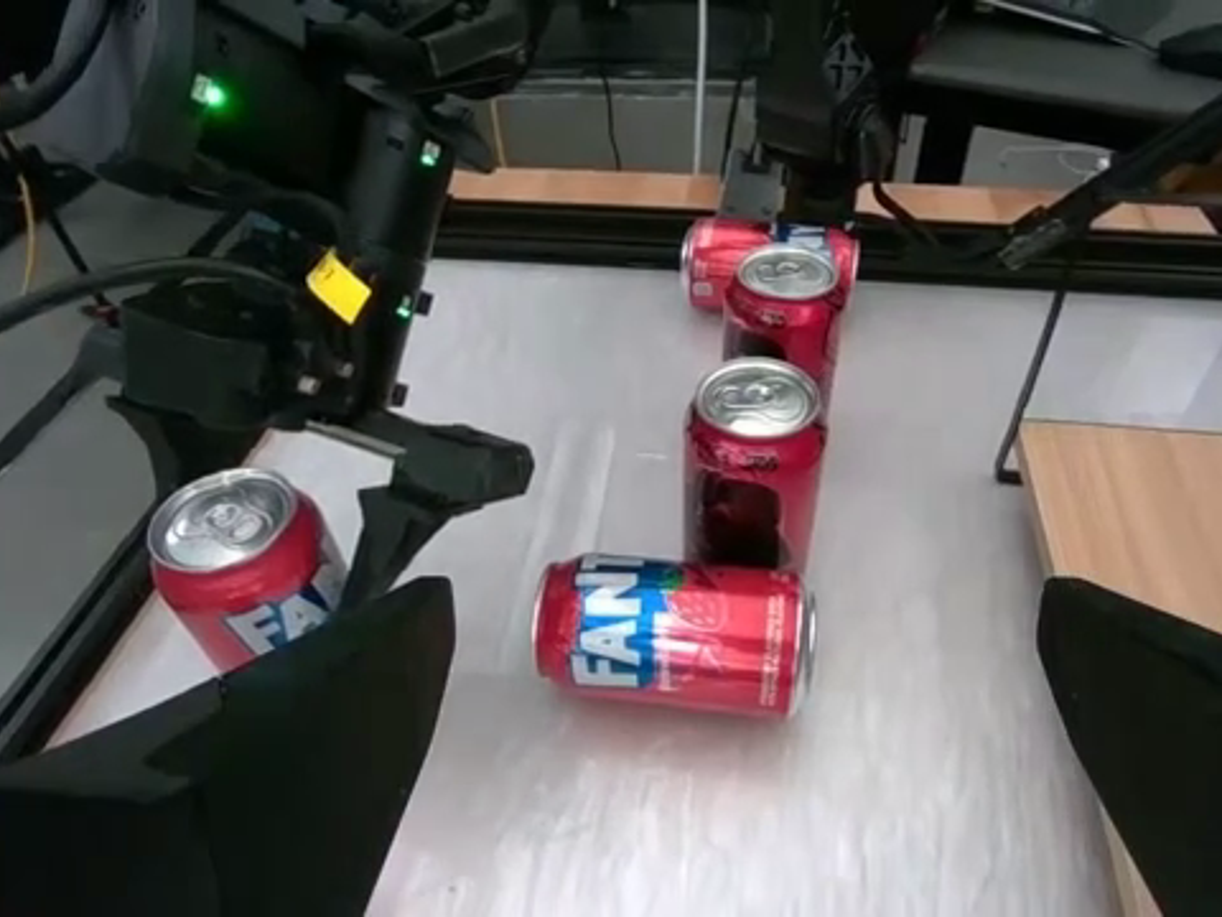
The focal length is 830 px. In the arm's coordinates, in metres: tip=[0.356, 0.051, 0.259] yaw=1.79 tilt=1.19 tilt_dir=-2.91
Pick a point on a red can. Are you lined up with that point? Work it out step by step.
Red can: at (660, 632)
Spot straight below the gripper: below the image
Gap right in the image ≈ -0.015 m
Gap up in the image ≈ 0.145 m
Image right, in the arm's axes = (cos(yaw), sin(yaw)) = (cos(1.79), sin(1.79)) = (-0.217, 0.976)
Image up, in the arm's axes = (-sin(yaw), cos(yaw)) = (-0.976, -0.217)
Move = gap right × image right + gap up × image up = -0.015 × (-0.217, 0.976) + 0.145 × (-0.976, -0.217) = (-0.138, -0.046) m
New position = tip + move = (0.356, 0.051) + (-0.138, -0.046) = (0.218, 0.005) m
Length of the move = √((-0.138)² + (-0.046)²) = 0.145 m
Lined up (within 0.02 m)? 0.145 ≥ 0.02, so no
